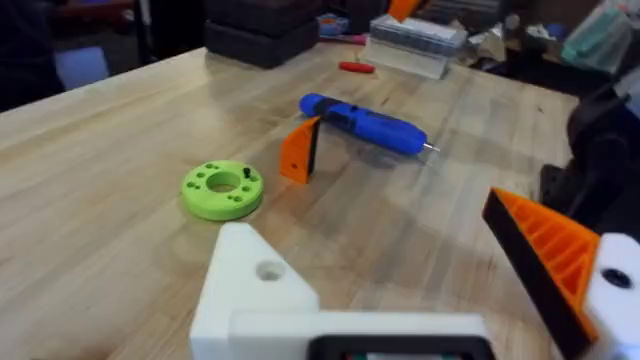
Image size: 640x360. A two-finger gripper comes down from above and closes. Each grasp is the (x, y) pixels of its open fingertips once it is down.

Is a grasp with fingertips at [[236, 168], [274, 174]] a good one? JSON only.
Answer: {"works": false, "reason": "finger_hits_object"}

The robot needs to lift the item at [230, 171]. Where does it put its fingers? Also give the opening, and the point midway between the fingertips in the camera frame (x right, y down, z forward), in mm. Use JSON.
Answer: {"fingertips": [[175, 198], [253, 216]], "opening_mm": 90, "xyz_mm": [-112, 26, 399]}

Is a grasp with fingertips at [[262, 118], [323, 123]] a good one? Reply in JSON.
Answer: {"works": false, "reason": "misses"}

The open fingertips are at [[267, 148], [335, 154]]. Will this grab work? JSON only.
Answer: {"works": false, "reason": "slips"}

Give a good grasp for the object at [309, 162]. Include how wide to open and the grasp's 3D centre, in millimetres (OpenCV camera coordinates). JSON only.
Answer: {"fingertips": [[269, 138], [334, 144]], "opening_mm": 78, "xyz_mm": [-18, -50, 434]}

